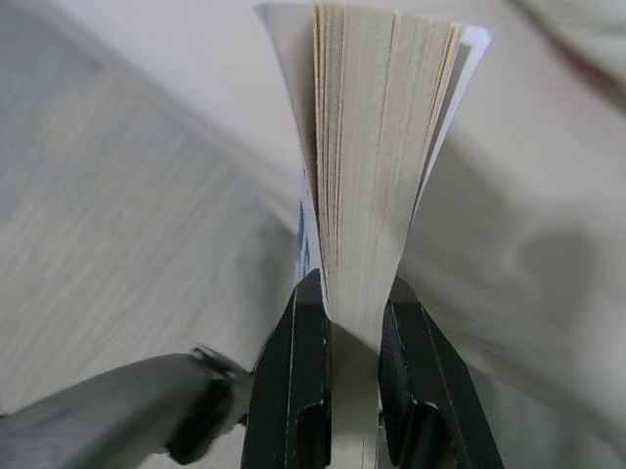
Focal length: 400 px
Input: Compare the depth of the spot at pixel <18, 150> and the spot at pixel <210, 296>; which is closer to the camera?
Output: the spot at pixel <210, 296>
Input: Compare the depth of the spot at pixel <115, 318> and the spot at pixel <315, 81>; which is closer to the camera?
Output: the spot at pixel <315, 81>
Input: please estimate depth for the spot at pixel <470, 398>
Output: 2.6 in
Input: Determine whether the spot at pixel <420, 363> is located at a distance greater than 1 in from the camera. True or false?
Output: true
Input: Less than 6 in from the camera: is that where the spot at pixel <461, 49> is? True or false?
Output: true
